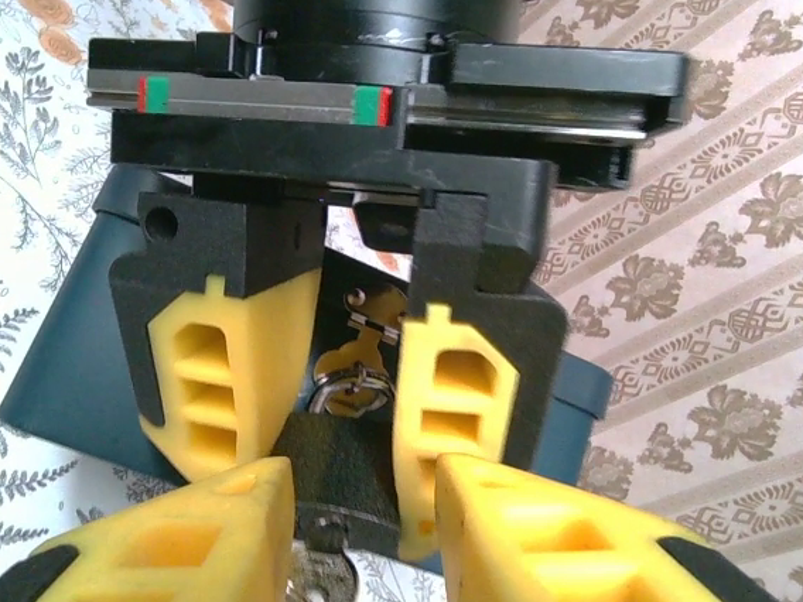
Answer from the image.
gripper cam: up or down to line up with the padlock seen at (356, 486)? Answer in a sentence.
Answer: Aiming the end effector at the padlock seen at (356, 486) requires, in the camera image, a move down.
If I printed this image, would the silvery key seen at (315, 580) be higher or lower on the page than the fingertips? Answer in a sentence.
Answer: In the image, the silvery key seen at (315, 580) appears lower than the fingertips.
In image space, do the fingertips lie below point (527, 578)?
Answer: No.
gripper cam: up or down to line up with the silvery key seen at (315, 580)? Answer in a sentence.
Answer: Aiming the end effector at the silvery key seen at (315, 580) requires, in the camera image, a move down.
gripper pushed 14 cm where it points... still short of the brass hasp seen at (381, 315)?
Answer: no
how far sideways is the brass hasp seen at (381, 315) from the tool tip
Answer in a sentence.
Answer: The lateral move that lines the hand up with the brass hasp seen at (381, 315) is 0.5 cm right.
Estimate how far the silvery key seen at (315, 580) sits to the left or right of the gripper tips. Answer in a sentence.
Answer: Taken left-right from the claw, the silvery key seen at (315, 580) is located 0.9 cm left.
